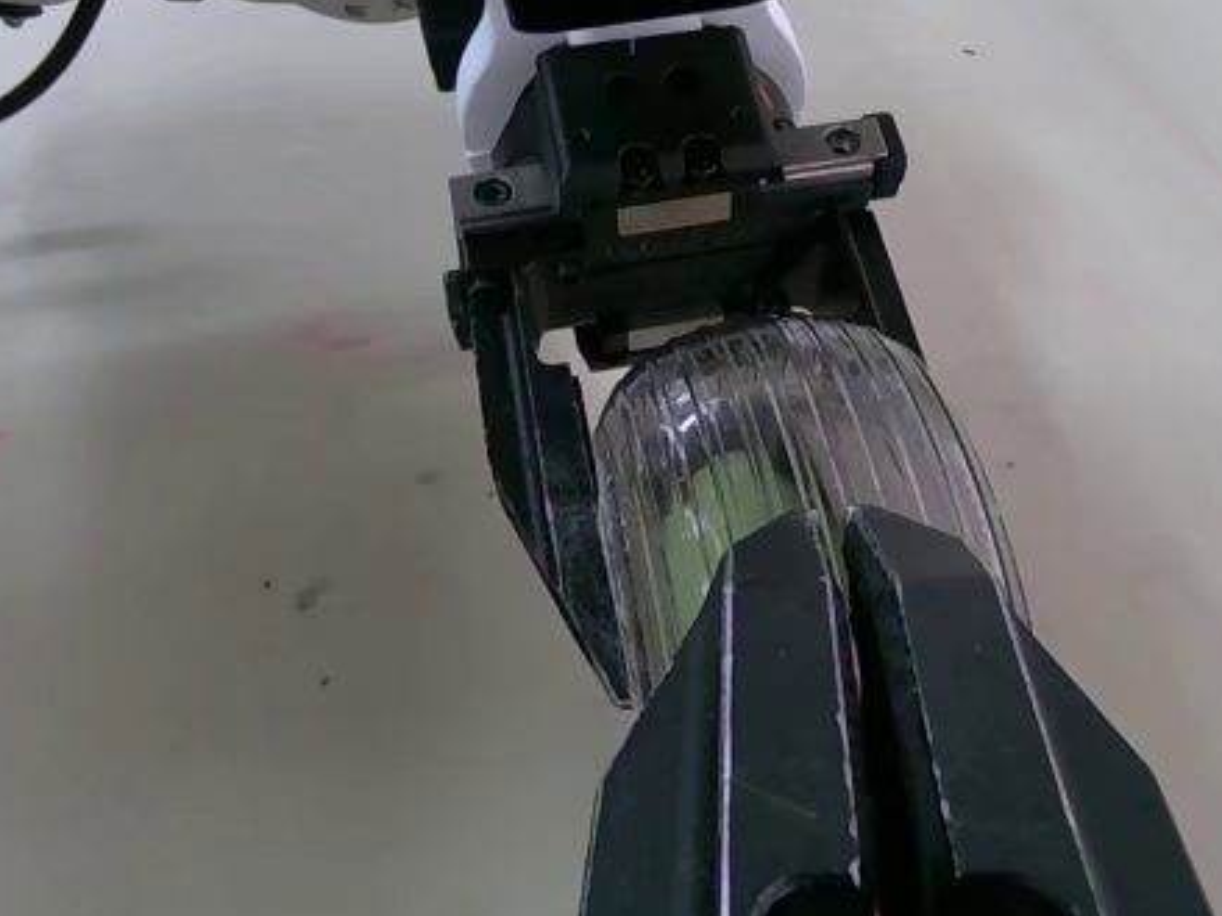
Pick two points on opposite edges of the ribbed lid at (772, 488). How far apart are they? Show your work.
True span ≈ 4.6 cm
Edge pixels: (600, 526), (970, 446)
Span in pixels = √((970 − 600)² + (526 − 446)²) = 379 px
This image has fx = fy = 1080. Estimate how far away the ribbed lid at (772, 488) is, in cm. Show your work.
Depth = focal length × true span / span in pixels = 1080 × 4.6 / 379 = 13.1 cm
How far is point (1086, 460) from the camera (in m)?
0.259
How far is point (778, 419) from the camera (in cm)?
12.9
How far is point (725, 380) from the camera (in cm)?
13.4
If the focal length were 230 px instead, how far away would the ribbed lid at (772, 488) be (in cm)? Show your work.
Depth = focal length × true span / span in pixels = 230 × 4.6 / 379 = 2.8 cm
